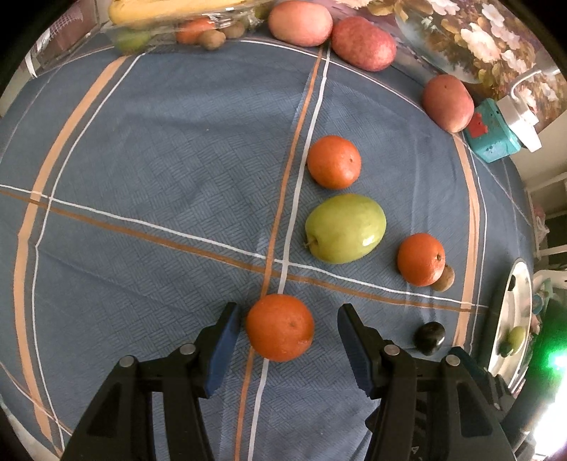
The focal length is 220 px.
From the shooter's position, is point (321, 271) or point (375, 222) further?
point (321, 271)

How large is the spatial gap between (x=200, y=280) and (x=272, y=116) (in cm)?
12.7

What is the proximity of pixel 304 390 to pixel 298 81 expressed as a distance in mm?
246

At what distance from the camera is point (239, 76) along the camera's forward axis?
0.467 ft

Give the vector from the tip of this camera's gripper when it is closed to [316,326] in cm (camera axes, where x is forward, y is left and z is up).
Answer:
(0.1, -2.0, -1.5)

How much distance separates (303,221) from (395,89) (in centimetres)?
22.3

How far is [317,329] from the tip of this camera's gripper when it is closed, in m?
0.026

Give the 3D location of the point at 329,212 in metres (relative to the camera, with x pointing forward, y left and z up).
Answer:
(0.114, -0.023, 0.019)

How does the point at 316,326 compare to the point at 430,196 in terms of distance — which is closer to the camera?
the point at 316,326

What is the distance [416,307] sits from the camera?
0.501ft

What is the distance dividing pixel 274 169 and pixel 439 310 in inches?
7.32

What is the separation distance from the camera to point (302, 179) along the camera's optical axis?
142 mm

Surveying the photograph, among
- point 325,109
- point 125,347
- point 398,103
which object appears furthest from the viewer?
point 398,103

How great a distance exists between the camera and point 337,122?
0.155 meters

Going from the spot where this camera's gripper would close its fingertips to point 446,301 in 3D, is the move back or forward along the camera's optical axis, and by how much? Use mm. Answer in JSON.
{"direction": "forward", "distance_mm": 32}

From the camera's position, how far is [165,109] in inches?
4.95

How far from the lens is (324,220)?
11.4cm

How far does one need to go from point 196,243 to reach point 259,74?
0.155 m

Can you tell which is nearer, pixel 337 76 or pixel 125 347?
pixel 125 347

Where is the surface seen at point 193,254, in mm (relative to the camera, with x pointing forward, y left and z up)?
(121, 55, -3)

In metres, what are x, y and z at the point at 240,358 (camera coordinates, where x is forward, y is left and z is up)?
(0.119, 0.028, -0.066)

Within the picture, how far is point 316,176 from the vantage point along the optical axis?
0.135 meters

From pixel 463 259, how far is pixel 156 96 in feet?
1.079

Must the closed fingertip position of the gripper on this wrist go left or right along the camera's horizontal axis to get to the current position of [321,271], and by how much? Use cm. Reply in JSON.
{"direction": "right", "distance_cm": 2.2}

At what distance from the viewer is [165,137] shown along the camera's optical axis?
12.4 centimetres

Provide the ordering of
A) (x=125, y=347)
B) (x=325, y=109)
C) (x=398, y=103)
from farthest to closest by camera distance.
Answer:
(x=398, y=103)
(x=325, y=109)
(x=125, y=347)

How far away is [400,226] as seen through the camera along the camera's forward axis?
0.157 metres
